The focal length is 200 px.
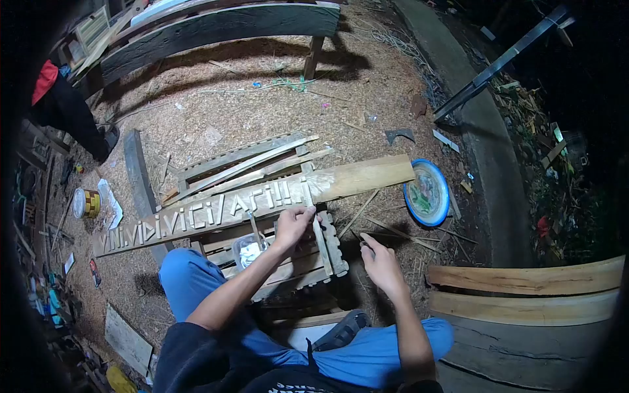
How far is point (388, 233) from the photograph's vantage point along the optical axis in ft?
3.221

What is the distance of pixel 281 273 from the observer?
0.508 m

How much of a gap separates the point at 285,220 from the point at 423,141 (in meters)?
1.125

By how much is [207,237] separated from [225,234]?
0.203ft

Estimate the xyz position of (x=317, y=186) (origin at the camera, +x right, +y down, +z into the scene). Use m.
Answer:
(0.008, -0.025, 0.511)

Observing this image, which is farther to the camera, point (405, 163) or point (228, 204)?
point (405, 163)

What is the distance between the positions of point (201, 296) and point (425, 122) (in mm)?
1510

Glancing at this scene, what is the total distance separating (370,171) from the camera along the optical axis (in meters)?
0.526

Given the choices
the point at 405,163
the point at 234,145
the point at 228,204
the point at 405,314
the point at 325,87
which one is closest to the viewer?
the point at 405,314

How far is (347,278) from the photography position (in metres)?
0.948

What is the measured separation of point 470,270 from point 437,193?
20.96 inches

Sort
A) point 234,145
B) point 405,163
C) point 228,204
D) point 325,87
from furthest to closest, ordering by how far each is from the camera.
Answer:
point 325,87, point 234,145, point 405,163, point 228,204

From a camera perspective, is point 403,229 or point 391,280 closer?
point 391,280

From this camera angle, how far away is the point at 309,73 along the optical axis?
40.71 inches

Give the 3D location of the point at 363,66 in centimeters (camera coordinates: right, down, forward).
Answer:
(34.5, -95.3, 122.2)

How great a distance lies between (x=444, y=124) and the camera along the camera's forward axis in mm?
1311

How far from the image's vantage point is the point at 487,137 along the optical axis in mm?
1275

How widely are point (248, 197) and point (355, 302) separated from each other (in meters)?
0.767

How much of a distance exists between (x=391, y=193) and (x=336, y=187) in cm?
60.7

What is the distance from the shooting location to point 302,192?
0.497 meters

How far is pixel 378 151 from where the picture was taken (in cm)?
107.1

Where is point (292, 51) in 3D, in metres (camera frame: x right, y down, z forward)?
(-0.152, -0.933, 1.055)

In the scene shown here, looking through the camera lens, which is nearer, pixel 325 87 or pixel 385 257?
pixel 385 257
